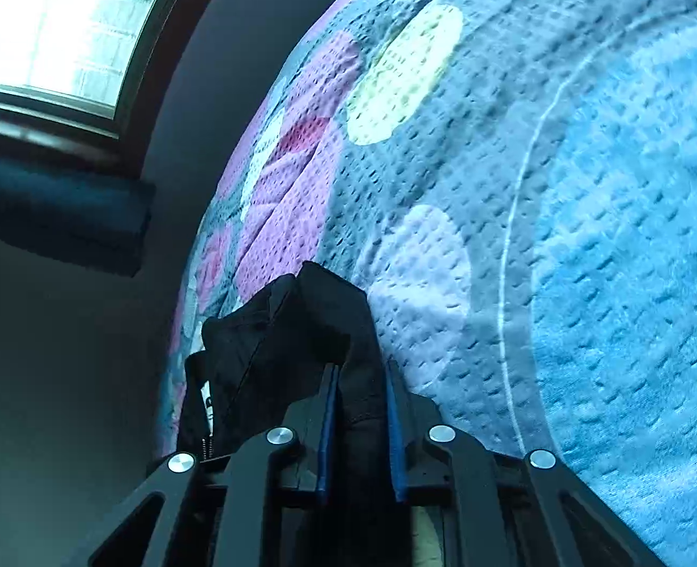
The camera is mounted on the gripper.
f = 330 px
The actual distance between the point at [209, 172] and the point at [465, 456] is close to 757mm.
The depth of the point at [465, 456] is 62mm.
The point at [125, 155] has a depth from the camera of 601mm.
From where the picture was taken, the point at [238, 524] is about 46mm away.
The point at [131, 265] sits 659mm from the camera.
